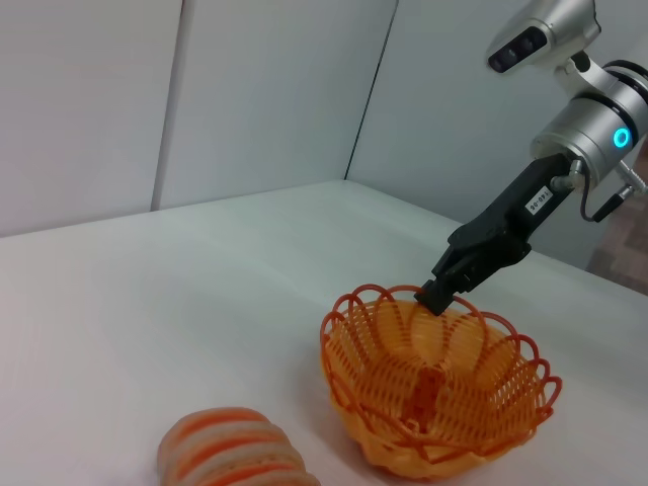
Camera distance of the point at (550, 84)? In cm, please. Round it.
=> about 78 centimeters
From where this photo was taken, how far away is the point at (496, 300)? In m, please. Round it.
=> about 0.60 meters
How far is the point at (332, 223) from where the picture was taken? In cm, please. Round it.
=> about 70 centimeters
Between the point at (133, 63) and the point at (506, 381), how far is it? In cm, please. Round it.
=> about 37 centimeters
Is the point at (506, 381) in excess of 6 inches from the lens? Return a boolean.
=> true
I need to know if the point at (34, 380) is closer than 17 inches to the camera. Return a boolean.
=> true
